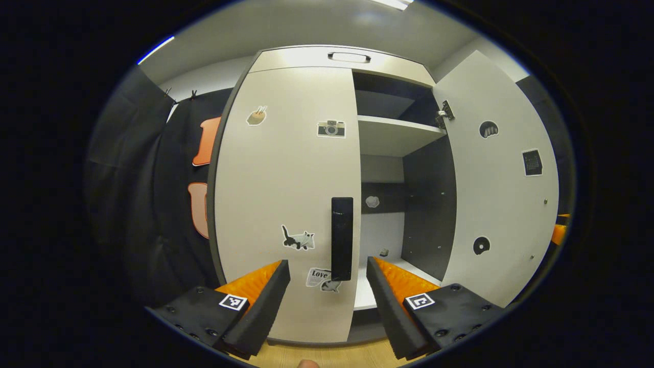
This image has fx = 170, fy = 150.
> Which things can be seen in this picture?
There is a pale cabinet with an open door, shelves, stickers, a black handle, dark curtain-like material, orange shapes on the left and two gripper fingers.
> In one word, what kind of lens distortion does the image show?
Fisheye
> Could you tell me how far apart the handle at pixel (342, 238) and the point at (348, 244) really are? Answer in cm. Digits only.
1.4
> Guess how far the handle at pixel (342, 238) is from the lens. Answer in cm. Digits only.
21.2
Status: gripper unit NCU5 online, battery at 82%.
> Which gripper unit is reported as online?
NCU5
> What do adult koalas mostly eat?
Eucalyptus leaves
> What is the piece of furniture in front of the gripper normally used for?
It is normally used for storing things.
> the point at (381, 85) vs the point at (343, 81), which is further away
point at (381, 85)
